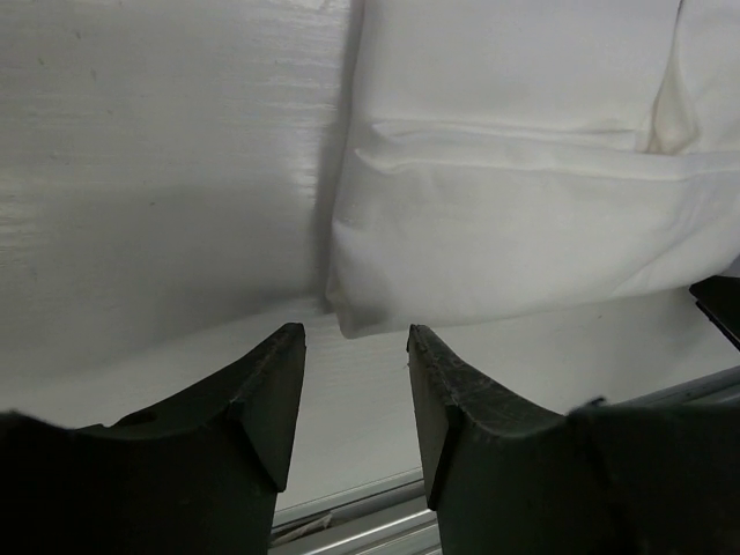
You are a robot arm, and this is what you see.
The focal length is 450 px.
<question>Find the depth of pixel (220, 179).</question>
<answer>It's about 5.3 inches away.</answer>
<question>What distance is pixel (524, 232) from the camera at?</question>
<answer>Close to 7.1 inches.</answer>
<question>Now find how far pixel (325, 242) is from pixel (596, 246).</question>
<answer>4.7 inches or so.</answer>
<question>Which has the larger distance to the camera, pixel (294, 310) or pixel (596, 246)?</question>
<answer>The farther one is pixel (596, 246).</answer>
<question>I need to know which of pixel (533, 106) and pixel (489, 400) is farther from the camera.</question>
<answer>Pixel (533, 106), I'd say.</answer>
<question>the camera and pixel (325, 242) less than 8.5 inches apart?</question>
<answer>yes</answer>
